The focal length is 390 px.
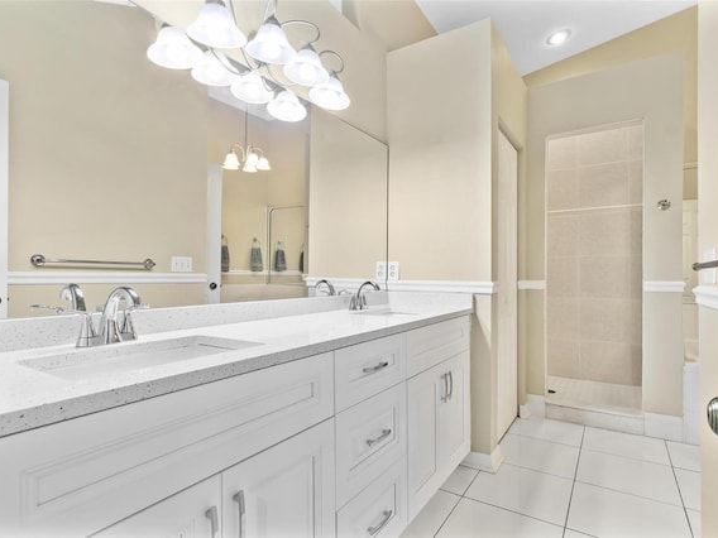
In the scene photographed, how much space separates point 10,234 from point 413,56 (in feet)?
7.40

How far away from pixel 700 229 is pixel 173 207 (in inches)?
65.9

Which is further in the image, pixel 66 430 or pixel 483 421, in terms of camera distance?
pixel 483 421

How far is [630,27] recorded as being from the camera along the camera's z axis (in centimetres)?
294

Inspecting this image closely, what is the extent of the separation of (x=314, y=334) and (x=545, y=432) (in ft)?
7.00

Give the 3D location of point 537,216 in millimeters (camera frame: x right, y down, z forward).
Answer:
(1348, -395, 2890)

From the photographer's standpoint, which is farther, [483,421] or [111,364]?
[483,421]

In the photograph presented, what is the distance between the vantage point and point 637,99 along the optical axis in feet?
8.59

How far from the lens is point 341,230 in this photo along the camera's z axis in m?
2.26

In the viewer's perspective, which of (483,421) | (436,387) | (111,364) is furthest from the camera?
(483,421)

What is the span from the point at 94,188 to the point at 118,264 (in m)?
0.23

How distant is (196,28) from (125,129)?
44 cm

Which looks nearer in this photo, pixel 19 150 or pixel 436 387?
pixel 19 150

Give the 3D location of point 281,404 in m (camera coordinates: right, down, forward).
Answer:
(-0.18, 0.32, 0.93)

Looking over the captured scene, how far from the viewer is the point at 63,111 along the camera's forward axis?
1.08m

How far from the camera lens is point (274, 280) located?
1.81 meters

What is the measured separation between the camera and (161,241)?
1305 mm

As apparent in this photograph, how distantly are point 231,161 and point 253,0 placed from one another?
0.68 metres

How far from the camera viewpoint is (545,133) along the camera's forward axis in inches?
114

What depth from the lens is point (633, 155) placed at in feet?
10.7

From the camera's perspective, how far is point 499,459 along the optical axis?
217 cm

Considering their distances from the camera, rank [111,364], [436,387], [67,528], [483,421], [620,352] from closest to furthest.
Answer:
[67,528]
[111,364]
[436,387]
[483,421]
[620,352]

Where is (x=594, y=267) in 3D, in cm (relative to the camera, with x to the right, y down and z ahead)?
(212, -2, 343)
